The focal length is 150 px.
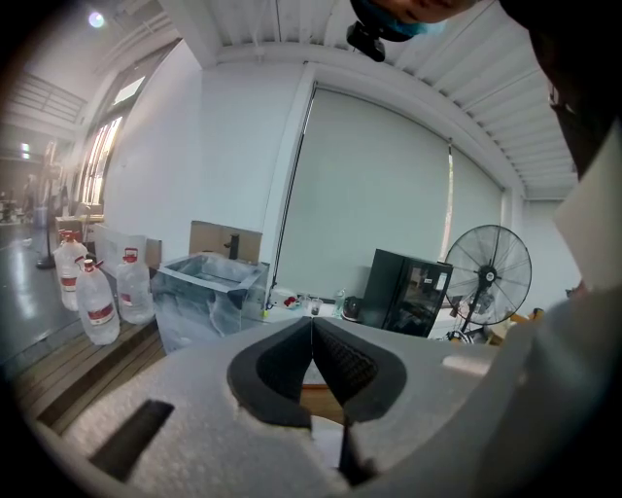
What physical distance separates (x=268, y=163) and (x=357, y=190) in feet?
2.602

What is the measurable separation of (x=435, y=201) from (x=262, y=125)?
1.893 m

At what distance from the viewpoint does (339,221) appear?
128.9cm

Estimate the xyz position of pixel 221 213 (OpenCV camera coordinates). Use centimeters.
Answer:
(-69.9, -24.5, 101.2)

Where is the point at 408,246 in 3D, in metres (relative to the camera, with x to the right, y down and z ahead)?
(1.005, 0.014, 1.364)

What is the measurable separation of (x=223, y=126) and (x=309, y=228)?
1.179 meters

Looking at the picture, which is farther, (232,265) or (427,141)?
(427,141)

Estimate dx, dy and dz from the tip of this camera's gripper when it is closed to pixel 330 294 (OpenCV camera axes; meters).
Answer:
(0.176, 0.421, 1.262)

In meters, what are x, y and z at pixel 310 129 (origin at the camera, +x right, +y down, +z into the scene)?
(-0.013, -1.092, 1.177)

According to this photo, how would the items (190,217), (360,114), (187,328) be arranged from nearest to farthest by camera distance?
(187,328) < (190,217) < (360,114)

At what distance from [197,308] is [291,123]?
53.47 inches

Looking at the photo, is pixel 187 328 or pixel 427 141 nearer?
pixel 187 328

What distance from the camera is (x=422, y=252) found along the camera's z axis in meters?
1.384

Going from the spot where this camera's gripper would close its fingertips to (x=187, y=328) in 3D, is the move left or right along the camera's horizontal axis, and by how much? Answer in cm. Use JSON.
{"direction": "left", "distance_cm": 60.7}

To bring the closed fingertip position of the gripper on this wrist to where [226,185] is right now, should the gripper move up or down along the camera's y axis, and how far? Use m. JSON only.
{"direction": "up", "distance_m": 0.516}

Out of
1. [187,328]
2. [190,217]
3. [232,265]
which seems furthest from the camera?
[190,217]

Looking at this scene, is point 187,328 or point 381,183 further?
point 381,183

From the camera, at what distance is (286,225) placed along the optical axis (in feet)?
4.158

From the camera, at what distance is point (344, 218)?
1.288m

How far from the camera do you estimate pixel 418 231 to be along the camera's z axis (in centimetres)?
135.2

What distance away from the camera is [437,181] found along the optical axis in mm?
1307

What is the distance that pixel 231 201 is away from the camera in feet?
3.314

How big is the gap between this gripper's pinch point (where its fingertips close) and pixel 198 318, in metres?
0.712

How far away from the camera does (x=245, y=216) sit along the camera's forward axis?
40.49 inches

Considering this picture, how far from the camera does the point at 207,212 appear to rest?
1.001 m

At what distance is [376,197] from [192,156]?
66.69 inches

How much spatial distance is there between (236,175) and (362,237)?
47.08 inches
